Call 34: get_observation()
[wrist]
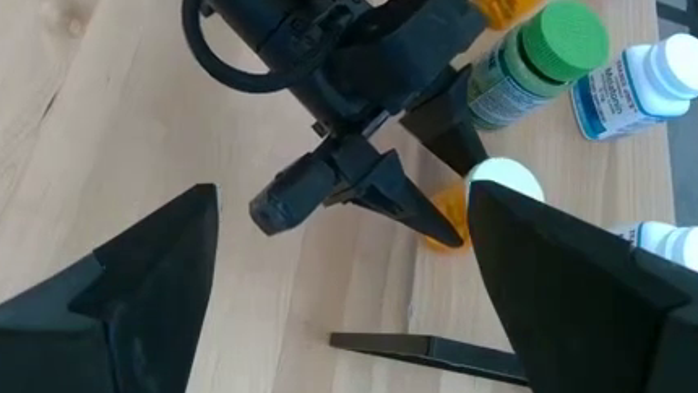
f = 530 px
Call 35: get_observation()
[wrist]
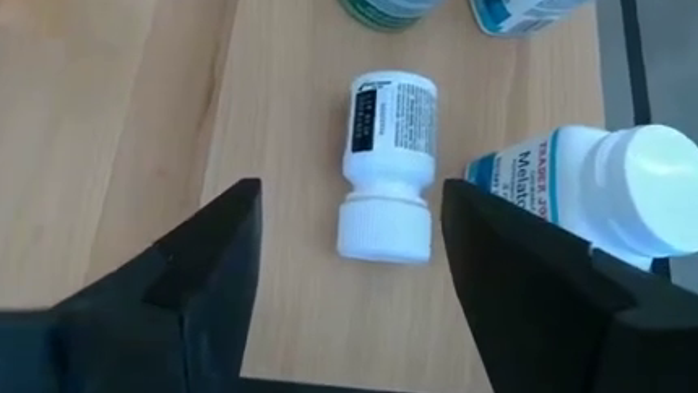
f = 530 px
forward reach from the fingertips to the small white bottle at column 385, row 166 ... 7.0 cm
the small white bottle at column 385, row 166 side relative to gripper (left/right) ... Right
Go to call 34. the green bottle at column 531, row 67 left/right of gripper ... Right
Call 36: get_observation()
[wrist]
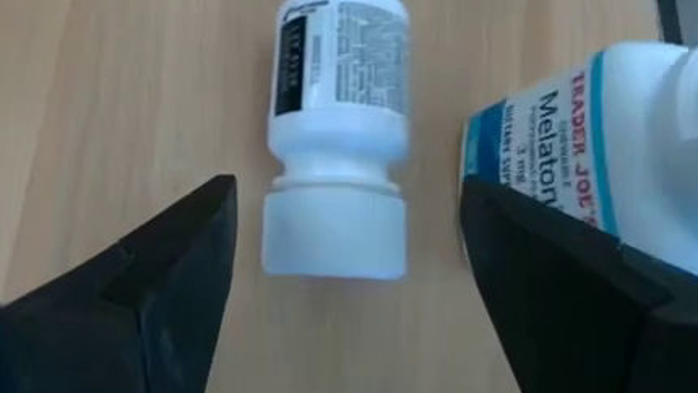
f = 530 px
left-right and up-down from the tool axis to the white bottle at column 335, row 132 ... 0.1 cm to the left / 1.4 cm up
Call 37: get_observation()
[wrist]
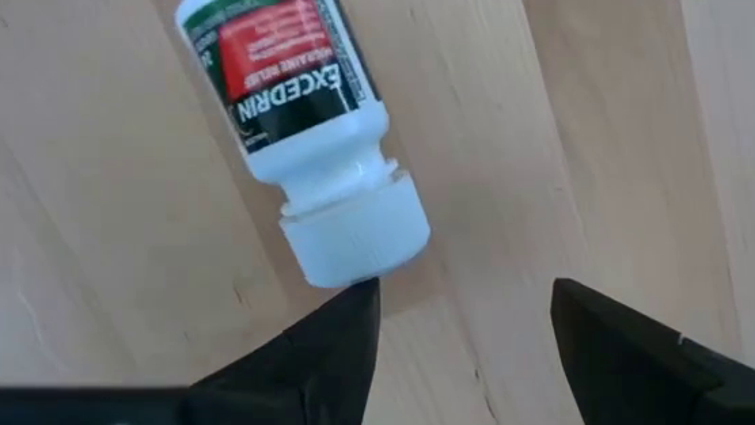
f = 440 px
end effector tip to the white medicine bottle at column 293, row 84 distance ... 6.3 cm
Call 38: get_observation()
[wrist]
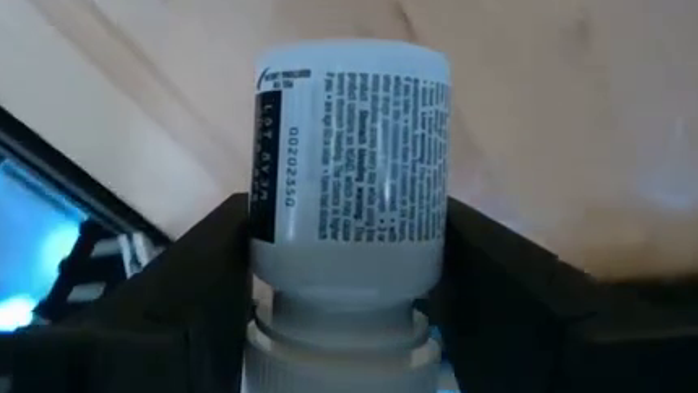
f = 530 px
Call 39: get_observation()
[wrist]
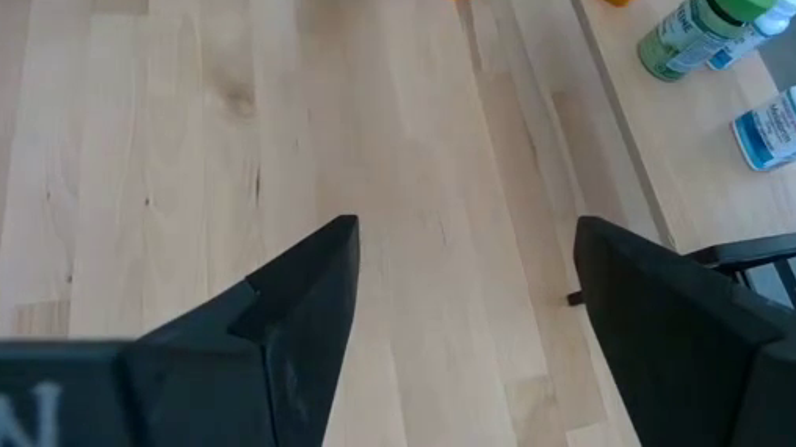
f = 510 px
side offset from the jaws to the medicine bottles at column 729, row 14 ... 22.9 cm to the right
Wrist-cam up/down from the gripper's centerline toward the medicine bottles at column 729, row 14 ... Up
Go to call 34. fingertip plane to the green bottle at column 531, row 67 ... 19.5 cm
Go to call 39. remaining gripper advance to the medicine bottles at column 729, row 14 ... 29.5 cm
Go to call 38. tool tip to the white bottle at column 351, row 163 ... 3.6 cm
